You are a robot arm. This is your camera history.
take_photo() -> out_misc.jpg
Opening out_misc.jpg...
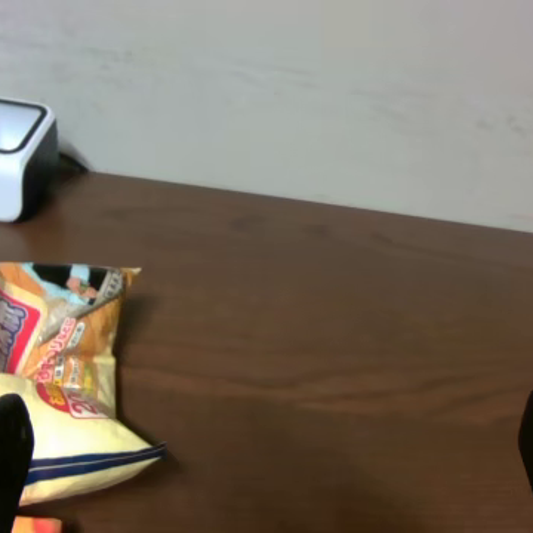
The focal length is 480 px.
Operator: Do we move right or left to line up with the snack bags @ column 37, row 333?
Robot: Left!
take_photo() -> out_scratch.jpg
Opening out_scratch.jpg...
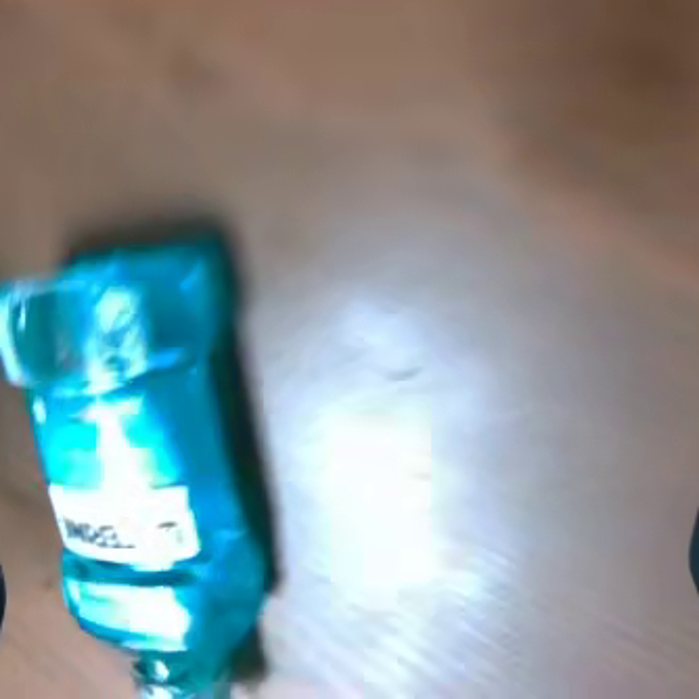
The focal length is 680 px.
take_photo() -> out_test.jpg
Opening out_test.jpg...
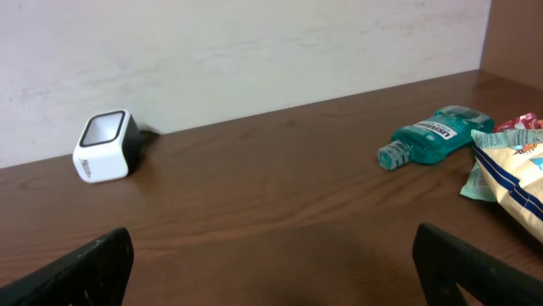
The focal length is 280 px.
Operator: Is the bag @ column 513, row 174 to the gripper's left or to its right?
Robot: Easy: right.
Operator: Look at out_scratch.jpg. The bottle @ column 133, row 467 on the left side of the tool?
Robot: Yes.
